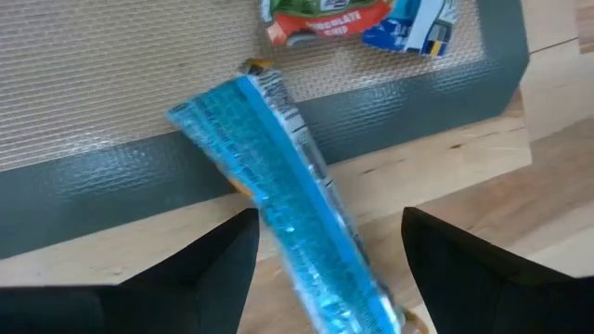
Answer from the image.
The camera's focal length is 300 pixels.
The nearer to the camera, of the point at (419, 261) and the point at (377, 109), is the point at (419, 261).
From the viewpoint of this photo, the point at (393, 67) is 12 cm away.
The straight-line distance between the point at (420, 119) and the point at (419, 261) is 6 cm.
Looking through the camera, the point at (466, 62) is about 13 cm away.
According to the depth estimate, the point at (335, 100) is 12 cm from the camera.
